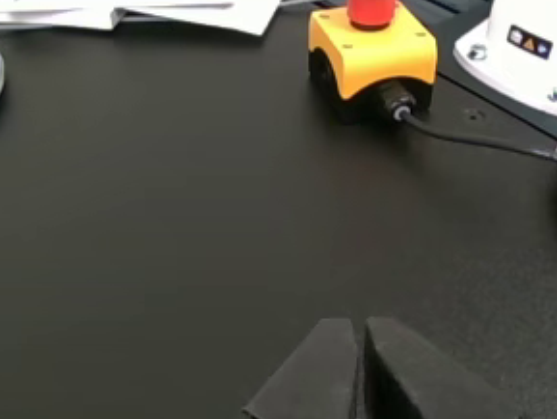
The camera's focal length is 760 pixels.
Is point [0, 348] less than 200 millimeters away from where the picture was taken?
[1] No
[2] Yes
[1] No

Report the depth value at point [137, 105].
[1] 322 millimeters
[2] 570 millimeters
[3] 1010 millimeters
[2] 570 millimeters

Quick one: depth of point [355, 145]?
[1] 529 millimeters
[2] 310 millimeters
[3] 903 millimeters
[4] 1541 millimeters
[1] 529 millimeters

